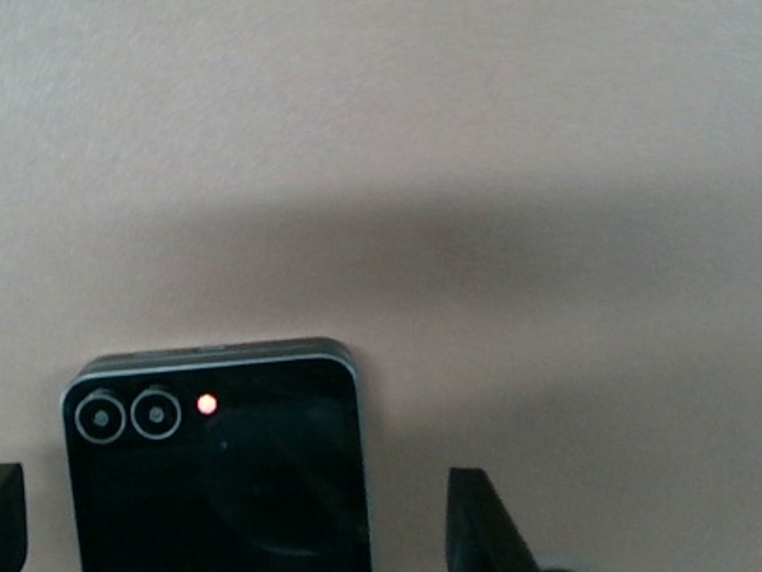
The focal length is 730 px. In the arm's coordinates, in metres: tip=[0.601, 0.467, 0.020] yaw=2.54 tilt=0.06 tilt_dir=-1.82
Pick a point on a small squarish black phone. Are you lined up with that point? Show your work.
Small squarish black phone: at (215, 511)
Where the gripper would land: (246, 465)
Gap right in the image ≈ -0.008 m
Gap up in the image ≈ -0.013 m
Image right, in the arm's axes = (cos(yaw), sin(yaw)) = (cos(2.54), sin(2.54)) = (-0.824, 0.566)
Image up, in the arm's axes = (-sin(yaw), cos(yaw)) = (-0.566, -0.824)
Move = gap right · image right + gap up · image up = -0.008 · (-0.824, 0.566) + (-0.013) · (-0.566, -0.824) = (0.014, 0.006) m
Target = tip + move = (0.601, 0.467) + (0.014, 0.006) = (0.615, 0.473) m
Length of the move = √(0.014² + 0.006²) = 0.015 m
Lined up (within 0.02 m)? 0.015 < 0.02, so yes
